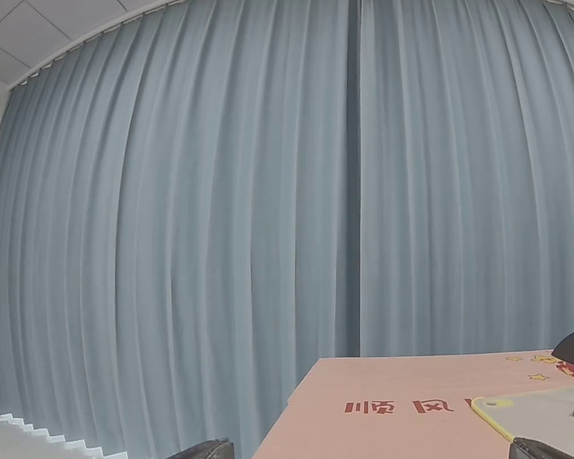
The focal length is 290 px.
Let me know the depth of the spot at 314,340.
about 112.3 centimetres
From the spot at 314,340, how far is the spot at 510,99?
about 147.9 centimetres
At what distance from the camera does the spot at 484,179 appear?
about 110.6 centimetres
